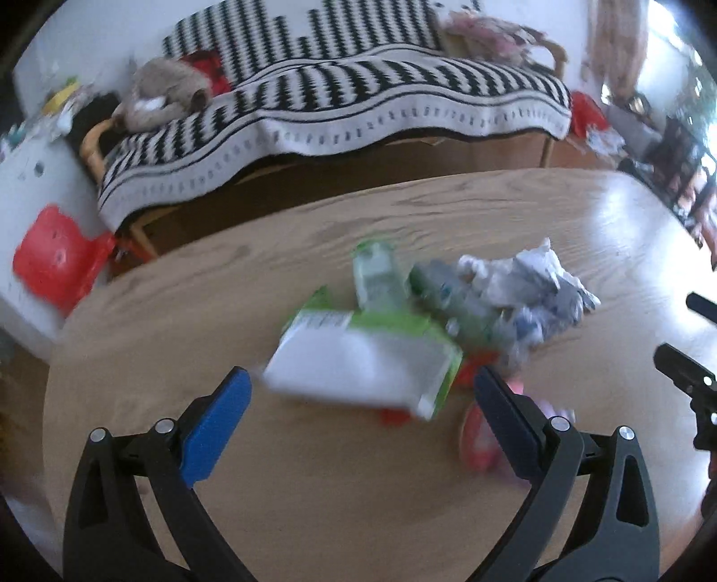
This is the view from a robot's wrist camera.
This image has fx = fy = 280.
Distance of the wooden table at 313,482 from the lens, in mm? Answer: 149 mm
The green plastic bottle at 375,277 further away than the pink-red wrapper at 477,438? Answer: Yep
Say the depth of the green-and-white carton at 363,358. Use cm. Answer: 15.5 cm
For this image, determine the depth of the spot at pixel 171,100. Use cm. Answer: 58.5 cm
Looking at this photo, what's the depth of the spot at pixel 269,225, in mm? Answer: 288 mm
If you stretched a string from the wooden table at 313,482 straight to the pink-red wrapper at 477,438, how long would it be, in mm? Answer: 108 mm
